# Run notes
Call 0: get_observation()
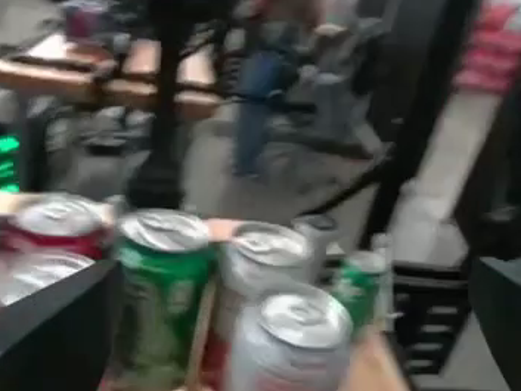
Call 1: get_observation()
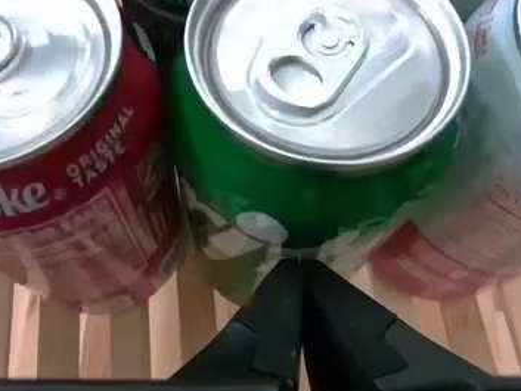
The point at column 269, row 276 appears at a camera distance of 0.09 metres.
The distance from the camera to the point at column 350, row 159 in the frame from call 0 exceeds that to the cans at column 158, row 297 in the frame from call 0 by 3.71 metres.
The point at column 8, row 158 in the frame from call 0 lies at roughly 1.98 metres from the camera.
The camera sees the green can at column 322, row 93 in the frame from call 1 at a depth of 0.09 metres.
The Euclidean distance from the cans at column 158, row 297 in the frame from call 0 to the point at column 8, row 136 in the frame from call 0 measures 2.03 metres.
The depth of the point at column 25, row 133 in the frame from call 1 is 0.08 metres.
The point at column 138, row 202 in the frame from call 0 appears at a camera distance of 0.71 metres.
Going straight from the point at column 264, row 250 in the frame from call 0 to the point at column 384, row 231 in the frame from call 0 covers 0.51 metres.
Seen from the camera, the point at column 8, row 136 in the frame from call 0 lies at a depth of 2.02 metres.
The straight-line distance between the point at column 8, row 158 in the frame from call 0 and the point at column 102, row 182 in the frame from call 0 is 0.58 metres.
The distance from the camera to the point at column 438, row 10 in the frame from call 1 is 0.09 metres.
